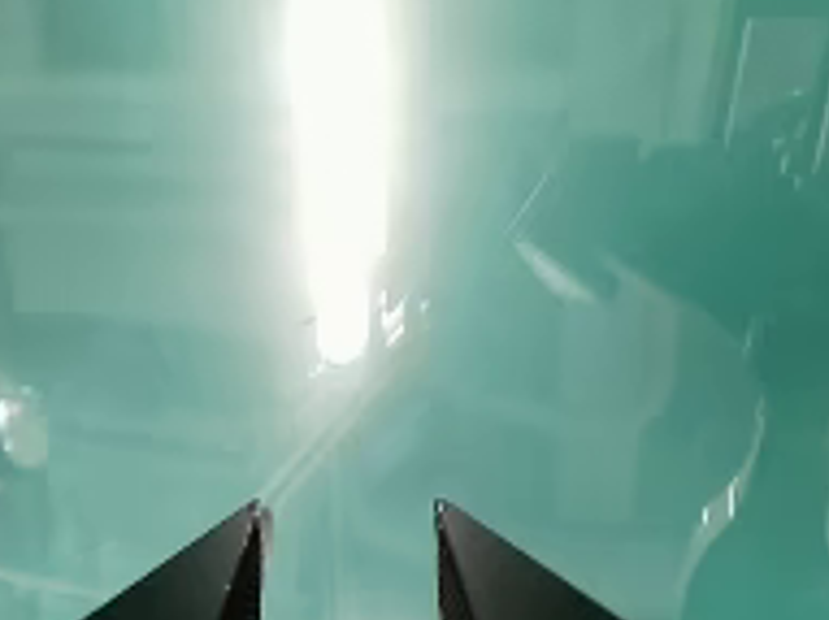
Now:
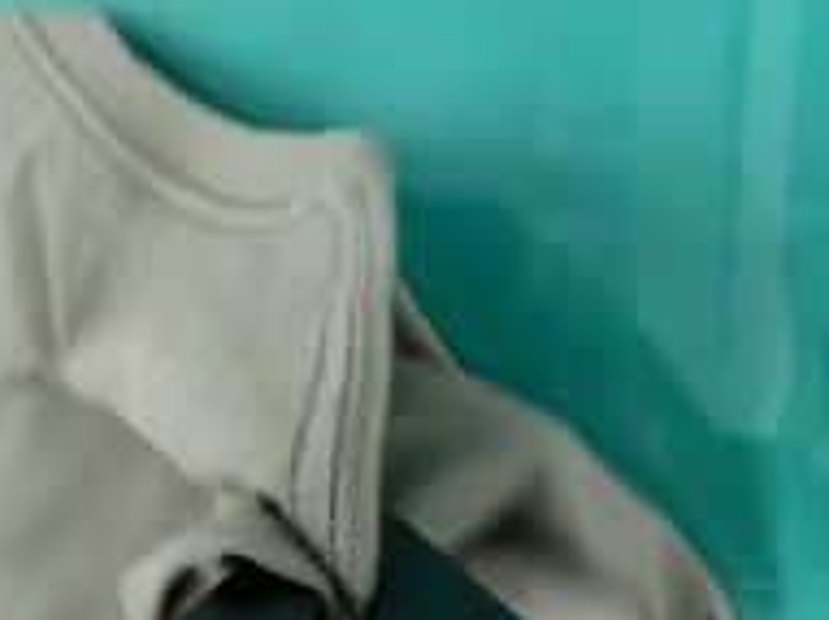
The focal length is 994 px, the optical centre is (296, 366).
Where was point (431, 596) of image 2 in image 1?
on the gripper
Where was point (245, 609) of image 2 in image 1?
on the gripper
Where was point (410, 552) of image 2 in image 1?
on the gripper
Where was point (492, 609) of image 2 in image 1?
on the gripper
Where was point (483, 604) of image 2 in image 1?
on the gripper
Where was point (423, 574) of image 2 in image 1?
on the gripper
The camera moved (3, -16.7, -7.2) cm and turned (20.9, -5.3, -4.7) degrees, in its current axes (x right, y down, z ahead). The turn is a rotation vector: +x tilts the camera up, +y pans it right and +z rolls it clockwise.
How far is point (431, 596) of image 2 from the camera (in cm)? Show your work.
Same point in image 1: it moves with the camera, so can't triangulate
Estimated depth ~ 14.8 cm
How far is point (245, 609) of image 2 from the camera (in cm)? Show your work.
Same point in image 1: it moves with the camera, so can't triangulate
Estimated depth ~ 14.5 cm
